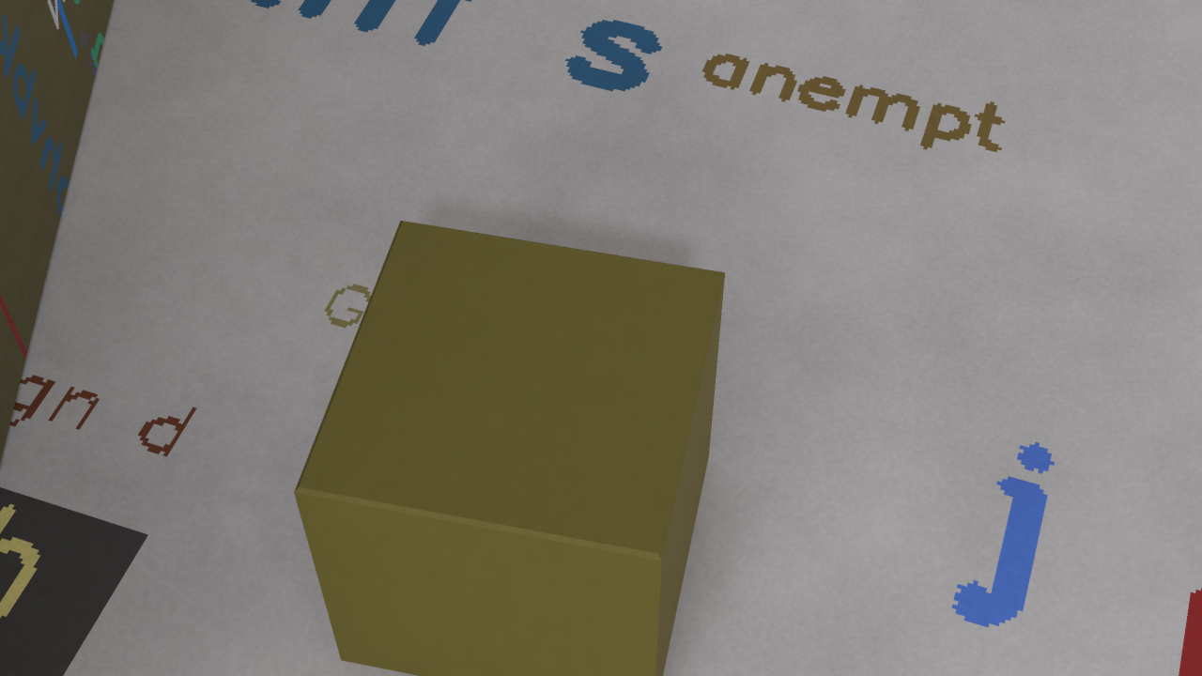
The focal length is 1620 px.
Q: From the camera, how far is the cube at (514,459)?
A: 7.6 inches.
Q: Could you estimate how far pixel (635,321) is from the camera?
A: 8.1 inches.
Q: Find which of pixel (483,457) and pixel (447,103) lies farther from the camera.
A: Pixel (447,103).
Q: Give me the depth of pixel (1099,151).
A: 11.2 inches.
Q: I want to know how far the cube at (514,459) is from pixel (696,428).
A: 1.0 inches.
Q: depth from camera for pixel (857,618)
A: 9.0 inches.
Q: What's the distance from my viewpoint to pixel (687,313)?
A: 8.1 inches.
